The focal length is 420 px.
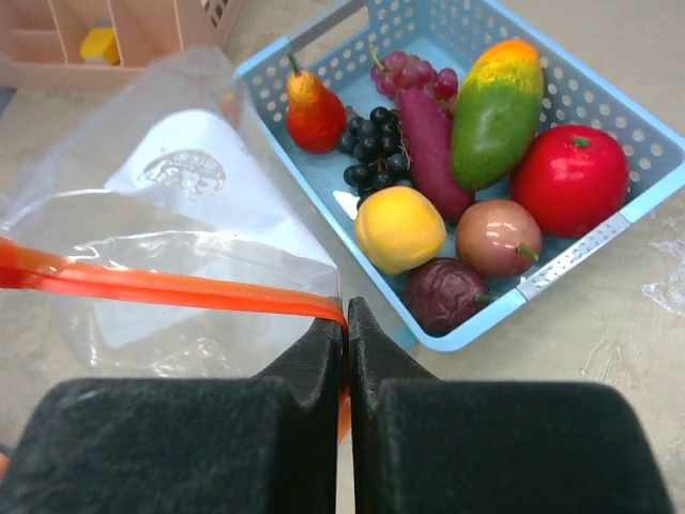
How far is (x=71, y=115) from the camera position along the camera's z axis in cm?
51.0

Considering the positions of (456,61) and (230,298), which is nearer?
(230,298)

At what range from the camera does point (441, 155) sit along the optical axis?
0.326 metres

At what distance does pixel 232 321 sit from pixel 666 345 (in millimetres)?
313

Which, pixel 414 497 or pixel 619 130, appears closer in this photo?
pixel 414 497

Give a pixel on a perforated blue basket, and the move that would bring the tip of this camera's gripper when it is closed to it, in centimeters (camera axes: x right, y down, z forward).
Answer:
(614, 102), offset (18.1, -12.4, 13.1)

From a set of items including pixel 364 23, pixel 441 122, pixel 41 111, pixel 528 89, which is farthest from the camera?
pixel 41 111

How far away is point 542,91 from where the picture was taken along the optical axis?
294mm

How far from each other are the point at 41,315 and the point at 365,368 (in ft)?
1.497

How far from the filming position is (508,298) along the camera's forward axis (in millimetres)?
248

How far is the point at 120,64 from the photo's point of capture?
475 millimetres

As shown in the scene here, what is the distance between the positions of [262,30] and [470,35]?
25.4cm

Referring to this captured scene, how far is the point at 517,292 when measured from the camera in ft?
0.813

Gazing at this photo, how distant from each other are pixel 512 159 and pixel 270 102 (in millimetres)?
227

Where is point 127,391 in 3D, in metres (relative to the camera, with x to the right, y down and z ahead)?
(-0.018, 0.011, 0.034)

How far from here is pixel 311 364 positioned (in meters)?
0.087

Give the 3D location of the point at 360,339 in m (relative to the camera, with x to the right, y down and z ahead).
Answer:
(0.003, 0.019, 0.101)

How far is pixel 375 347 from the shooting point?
0.098 meters
